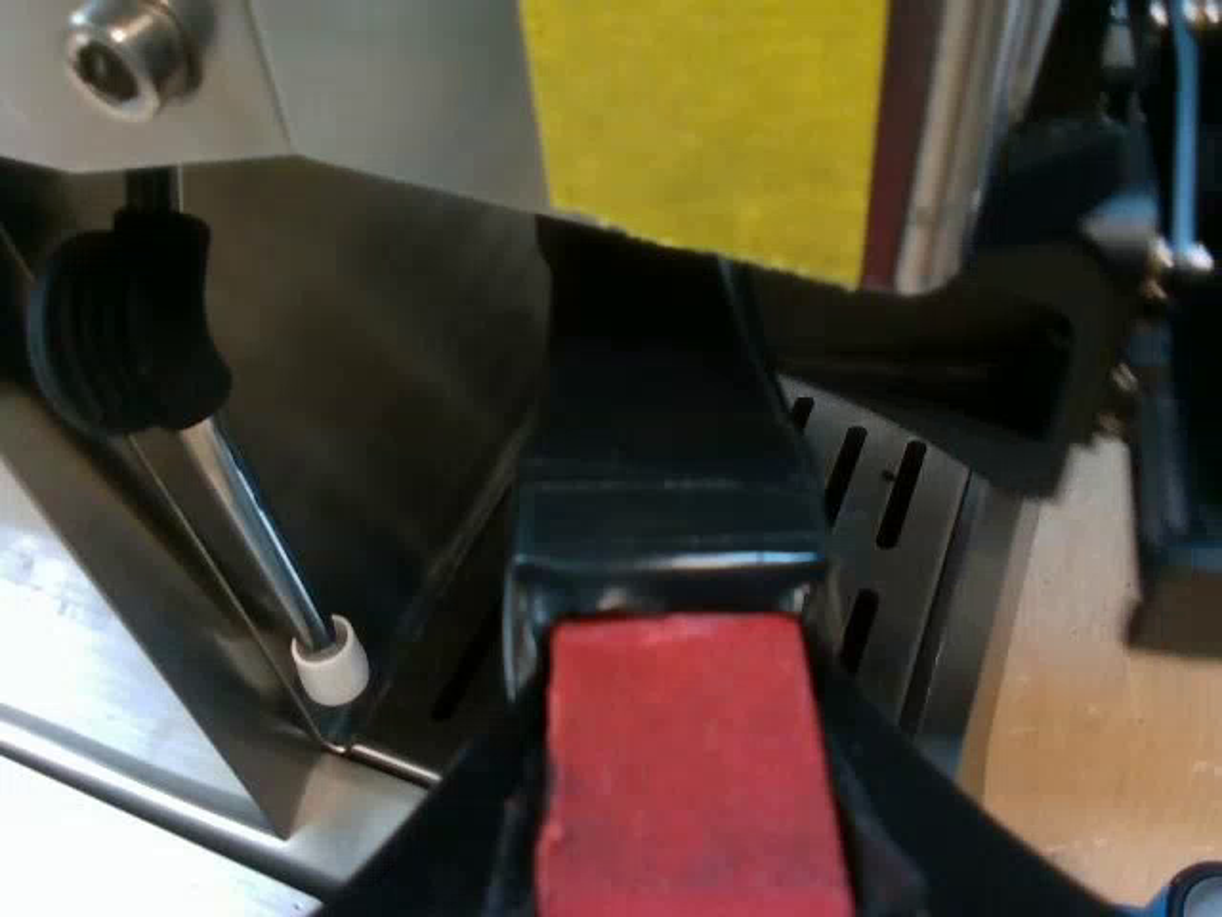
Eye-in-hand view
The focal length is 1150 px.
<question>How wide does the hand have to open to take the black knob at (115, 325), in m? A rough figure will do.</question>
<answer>About 0.02 m.</answer>
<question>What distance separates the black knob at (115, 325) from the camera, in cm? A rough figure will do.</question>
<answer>About 15 cm.</answer>
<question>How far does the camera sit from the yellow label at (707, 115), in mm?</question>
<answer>About 79 mm.</answer>
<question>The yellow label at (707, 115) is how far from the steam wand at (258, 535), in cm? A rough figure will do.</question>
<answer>About 14 cm.</answer>
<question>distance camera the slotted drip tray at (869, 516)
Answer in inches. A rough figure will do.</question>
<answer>About 11 in.</answer>
